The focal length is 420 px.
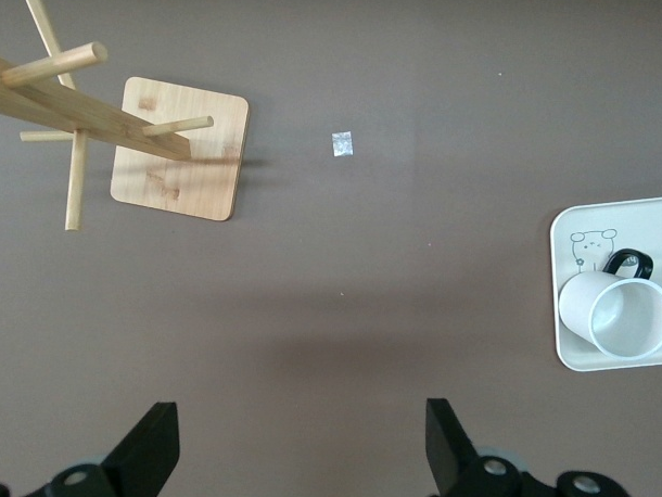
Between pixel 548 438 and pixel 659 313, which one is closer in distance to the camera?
pixel 659 313

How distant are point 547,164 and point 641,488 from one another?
46.3 centimetres

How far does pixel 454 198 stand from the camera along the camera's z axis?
54.1 centimetres

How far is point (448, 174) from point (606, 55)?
0.790ft

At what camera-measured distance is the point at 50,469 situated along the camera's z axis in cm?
59.1

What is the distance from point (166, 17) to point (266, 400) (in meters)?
0.516

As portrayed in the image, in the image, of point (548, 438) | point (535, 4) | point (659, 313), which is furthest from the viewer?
point (548, 438)

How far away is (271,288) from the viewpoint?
1.831 ft

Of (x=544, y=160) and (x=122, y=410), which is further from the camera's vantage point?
(x=122, y=410)

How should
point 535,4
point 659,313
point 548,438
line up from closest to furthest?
point 659,313 < point 535,4 < point 548,438

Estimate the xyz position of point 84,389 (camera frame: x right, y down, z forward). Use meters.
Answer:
(-0.343, 0.196, 0.579)

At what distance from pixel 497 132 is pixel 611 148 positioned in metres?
0.146

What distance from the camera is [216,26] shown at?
52.8 centimetres

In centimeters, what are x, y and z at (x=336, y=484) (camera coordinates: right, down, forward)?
(0.8, 33.0, 58.2)

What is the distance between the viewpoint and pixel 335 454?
0.578m

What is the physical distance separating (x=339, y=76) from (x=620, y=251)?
41.1 cm

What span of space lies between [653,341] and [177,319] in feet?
1.917

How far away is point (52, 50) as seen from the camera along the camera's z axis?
311 mm

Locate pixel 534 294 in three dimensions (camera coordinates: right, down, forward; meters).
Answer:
(0.268, 0.061, 0.550)

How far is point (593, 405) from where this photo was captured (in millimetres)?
562

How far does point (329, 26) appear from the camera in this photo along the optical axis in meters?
0.524

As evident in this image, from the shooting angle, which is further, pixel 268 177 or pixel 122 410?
pixel 122 410

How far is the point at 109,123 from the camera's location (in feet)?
1.137
